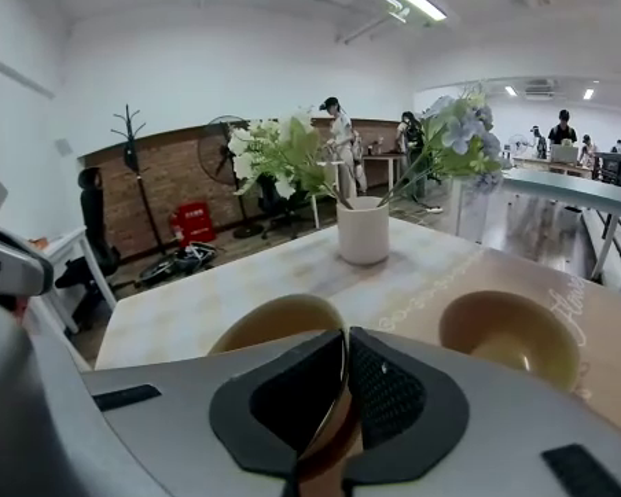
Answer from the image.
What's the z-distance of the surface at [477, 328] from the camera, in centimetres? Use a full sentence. The camera is separated from the surface at [477, 328] by 14.8 cm.
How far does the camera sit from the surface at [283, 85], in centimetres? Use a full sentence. The surface at [283, 85] appears at a camera distance of 236.1 cm.
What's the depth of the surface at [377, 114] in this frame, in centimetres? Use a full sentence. From where the picture was taken, the surface at [377, 114] is about 309.6 cm away.
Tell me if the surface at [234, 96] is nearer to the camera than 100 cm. No.
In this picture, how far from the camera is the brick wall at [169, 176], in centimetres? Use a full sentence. Measured from the camera, the brick wall at [169, 176] is 226.8 cm away.
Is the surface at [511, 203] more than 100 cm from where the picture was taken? Yes.
